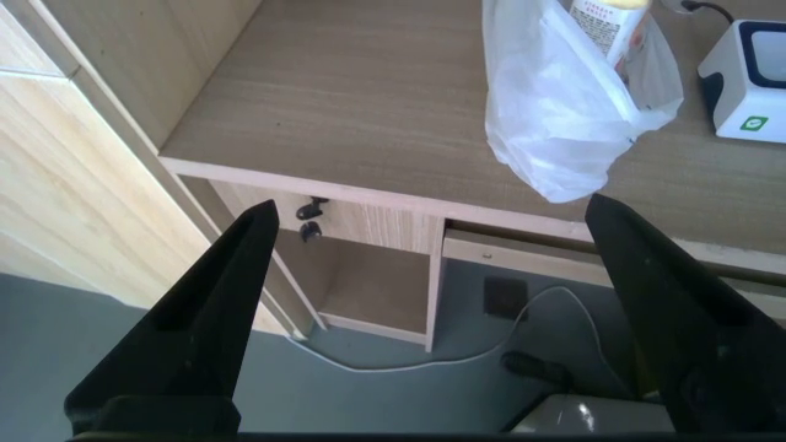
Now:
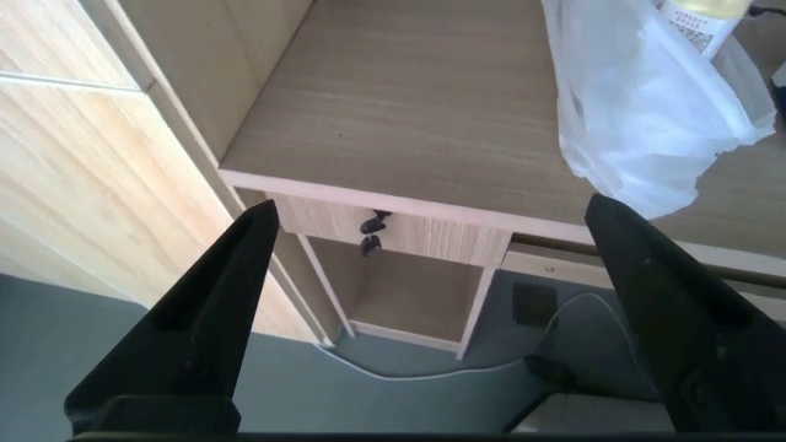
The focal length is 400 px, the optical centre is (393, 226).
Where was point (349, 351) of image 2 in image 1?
[321, 344]
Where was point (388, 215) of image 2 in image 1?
[325, 202]
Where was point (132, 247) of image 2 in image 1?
[92, 237]
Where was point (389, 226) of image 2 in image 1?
[328, 213]
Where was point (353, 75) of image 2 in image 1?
[295, 67]
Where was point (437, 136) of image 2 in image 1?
[370, 125]
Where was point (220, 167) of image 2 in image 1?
[160, 155]
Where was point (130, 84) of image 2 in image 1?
[54, 70]
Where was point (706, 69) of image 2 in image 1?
[595, 56]
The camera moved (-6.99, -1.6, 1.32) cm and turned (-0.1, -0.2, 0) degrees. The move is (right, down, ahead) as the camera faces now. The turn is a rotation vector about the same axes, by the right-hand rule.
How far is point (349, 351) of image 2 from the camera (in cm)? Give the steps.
Same point in image 1: (321, 344)
Lens distortion: small
With the camera's turn undone = (321, 344) rotated by (0.1, 0.2, 0) degrees = (322, 343)
Shift in x = 322 - 349 = -27 px
Pixels from centre = 322 - 393 = -71 px
Depth = (focal length * move right - pixels from centre * move ahead) / shift = (400 * (-6.99) - (-71) * 1.32) / (-27) = (-2796 - (-93.72)) / (-27) = -2702.28 / (-27) = 100.1 cm
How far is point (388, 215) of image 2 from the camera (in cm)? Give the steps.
Same point in image 1: (325, 202)
Lens distortion: small
With the camera's turn undone = (325, 202) rotated by (0.1, 0.2, 0) degrees = (326, 201)
Shift in x = 326 - 388 = -62 px
Pixels from centre = 326 - 393 = -67 px
Depth = (focal length * move right - pixels from centre * move ahead) / shift = (400 * (-6.99) - (-67) * 1.32) / (-62) = (-2796 - (-88.44)) / (-62) = -2707.56 / (-62) = 43.7 cm
